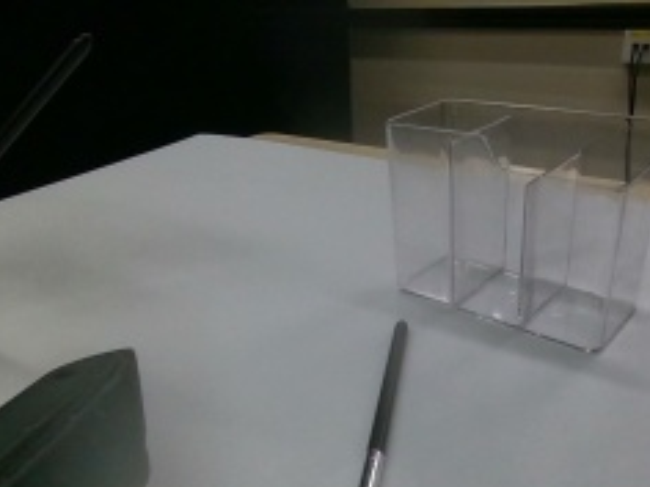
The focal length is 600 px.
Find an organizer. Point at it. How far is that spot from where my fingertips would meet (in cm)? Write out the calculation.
Where the fingertips would meet: pixel (426, 363), depth ≈ 11.2 cm
Organizer: pixel (524, 182), depth ≈ 27.2 cm
Ahead = object depth - fingertip depth = 27.2 - 11.2 = 16.0 cm
Right of the fingertips ≈ 5.7 cm
Down from the fingertips ≈ -7.3 cm
Distance = √(ahead² + right² + down²) = √(16.0² + 5.7² + (-7.3)²) = 18.5 cm
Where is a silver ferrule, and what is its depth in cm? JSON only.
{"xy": [370, 480], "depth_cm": 22.8}
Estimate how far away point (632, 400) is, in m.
0.263
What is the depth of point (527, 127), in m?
0.320
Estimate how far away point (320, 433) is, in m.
0.259
